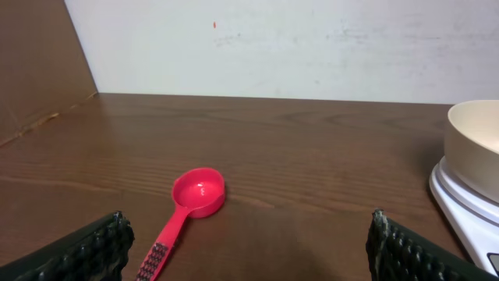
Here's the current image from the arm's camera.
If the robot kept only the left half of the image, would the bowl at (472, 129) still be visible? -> No
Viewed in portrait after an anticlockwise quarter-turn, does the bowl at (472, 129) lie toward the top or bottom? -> Top
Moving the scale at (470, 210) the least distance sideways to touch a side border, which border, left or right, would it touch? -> Right
